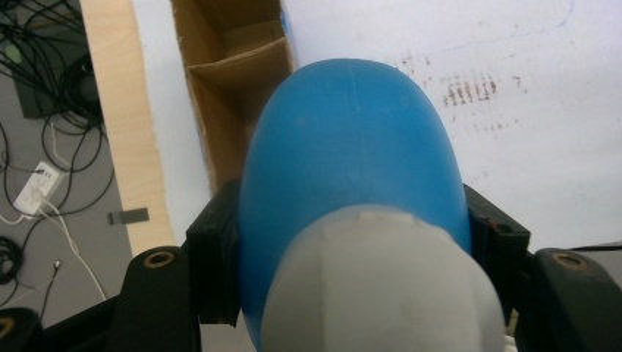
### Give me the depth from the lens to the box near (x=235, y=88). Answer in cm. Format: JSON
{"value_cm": 39.4}

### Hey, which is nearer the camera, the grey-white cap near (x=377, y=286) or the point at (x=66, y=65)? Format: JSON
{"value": "grey-white cap near (x=377, y=286)"}

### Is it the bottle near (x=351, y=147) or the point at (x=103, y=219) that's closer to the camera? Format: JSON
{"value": "bottle near (x=351, y=147)"}

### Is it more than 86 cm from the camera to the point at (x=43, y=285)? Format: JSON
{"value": true}

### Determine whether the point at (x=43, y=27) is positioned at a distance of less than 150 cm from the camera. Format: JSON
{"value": true}

